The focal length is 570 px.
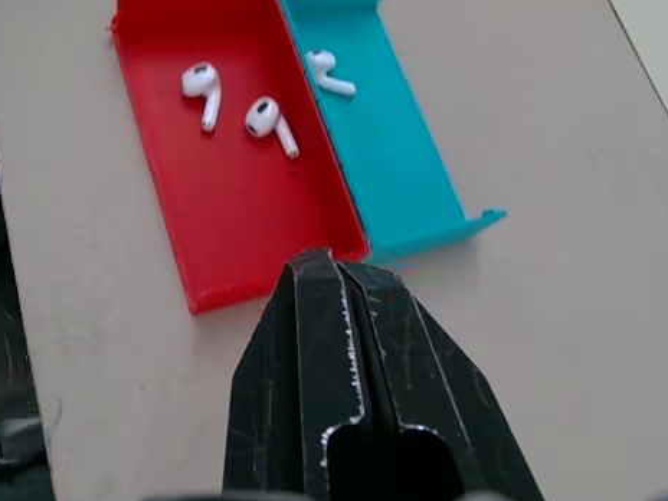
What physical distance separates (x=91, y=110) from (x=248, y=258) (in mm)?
100

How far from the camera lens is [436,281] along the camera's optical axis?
27.9 cm

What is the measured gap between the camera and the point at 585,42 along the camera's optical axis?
1.240 feet

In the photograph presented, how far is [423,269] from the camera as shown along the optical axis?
279mm

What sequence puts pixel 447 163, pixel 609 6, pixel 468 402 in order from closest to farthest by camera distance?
pixel 468 402 → pixel 447 163 → pixel 609 6

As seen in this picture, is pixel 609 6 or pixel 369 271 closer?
pixel 369 271

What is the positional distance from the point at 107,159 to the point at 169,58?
0.062 metres

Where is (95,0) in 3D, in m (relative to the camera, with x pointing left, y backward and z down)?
(0.118, -0.270, -0.124)

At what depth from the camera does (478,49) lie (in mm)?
344

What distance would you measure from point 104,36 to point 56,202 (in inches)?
3.53

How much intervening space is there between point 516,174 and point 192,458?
22.2cm

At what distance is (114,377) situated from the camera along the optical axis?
220 mm

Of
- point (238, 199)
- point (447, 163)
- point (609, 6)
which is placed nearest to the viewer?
point (238, 199)

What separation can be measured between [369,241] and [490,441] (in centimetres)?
18.3

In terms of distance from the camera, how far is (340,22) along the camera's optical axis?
314mm

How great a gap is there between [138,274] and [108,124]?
0.239 feet

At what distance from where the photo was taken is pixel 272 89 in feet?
0.927

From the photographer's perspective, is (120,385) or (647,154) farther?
(647,154)

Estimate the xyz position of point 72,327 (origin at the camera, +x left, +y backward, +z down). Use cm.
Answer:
(10.4, -22.0, 3.1)

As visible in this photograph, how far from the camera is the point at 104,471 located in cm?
20.8

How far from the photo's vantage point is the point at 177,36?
10.84 inches

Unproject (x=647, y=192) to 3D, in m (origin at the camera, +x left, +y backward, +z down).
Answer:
(-0.186, -0.349, -0.035)

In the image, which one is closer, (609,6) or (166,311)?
(166,311)
